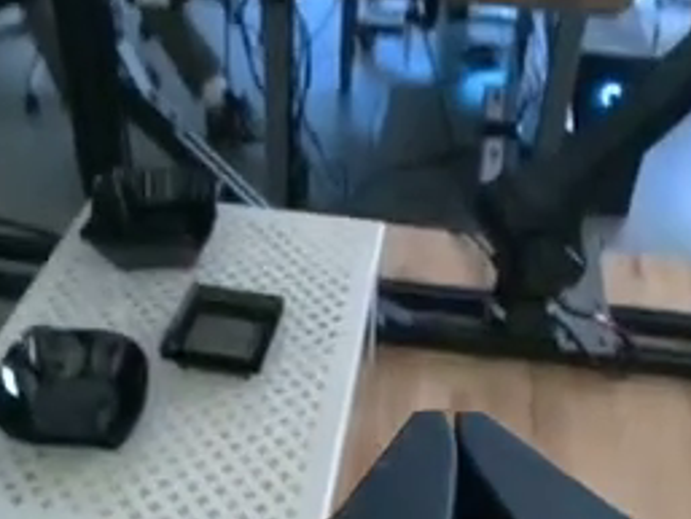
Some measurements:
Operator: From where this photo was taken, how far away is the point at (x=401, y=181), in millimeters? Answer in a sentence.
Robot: In camera coordinates, the point at (x=401, y=181) has a depth of 2491 millimeters.
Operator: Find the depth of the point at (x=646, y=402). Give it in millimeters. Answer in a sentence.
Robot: The distance from the camera to the point at (x=646, y=402) is 749 millimeters.
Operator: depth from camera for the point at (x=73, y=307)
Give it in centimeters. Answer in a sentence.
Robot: In camera coordinates, the point at (x=73, y=307) has a depth of 59.1 centimeters.
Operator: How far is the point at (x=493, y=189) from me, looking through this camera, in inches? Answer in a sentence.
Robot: The point at (x=493, y=189) sits 29.6 inches from the camera.
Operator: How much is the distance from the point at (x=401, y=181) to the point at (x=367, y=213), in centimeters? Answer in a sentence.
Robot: The point at (x=401, y=181) and the point at (x=367, y=213) sit about 20.9 centimeters from each other.
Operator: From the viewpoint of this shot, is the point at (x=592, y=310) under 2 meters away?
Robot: Yep.
